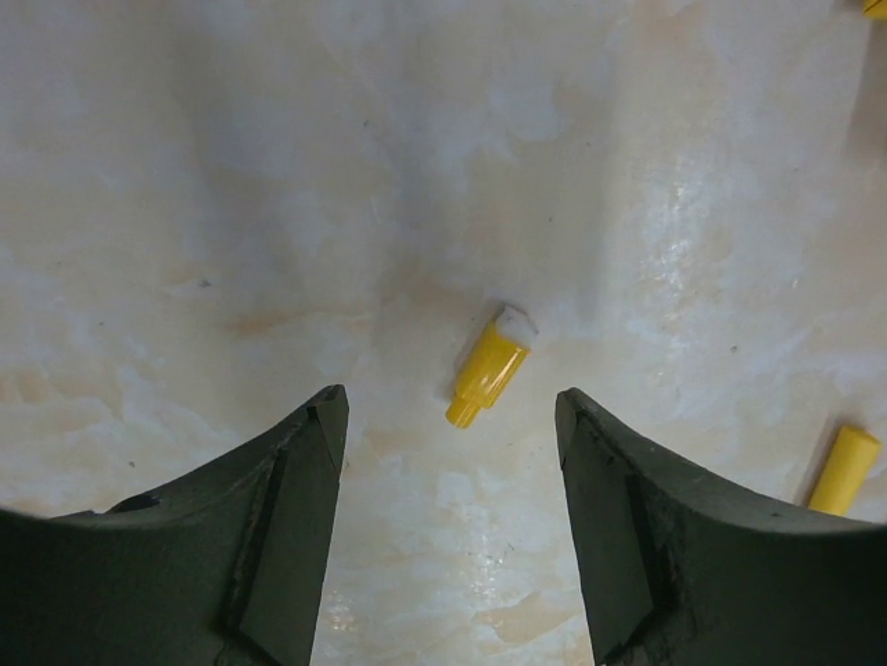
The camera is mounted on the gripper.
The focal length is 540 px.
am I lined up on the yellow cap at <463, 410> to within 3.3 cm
yep
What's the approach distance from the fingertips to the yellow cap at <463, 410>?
Roughly 1.1 cm.
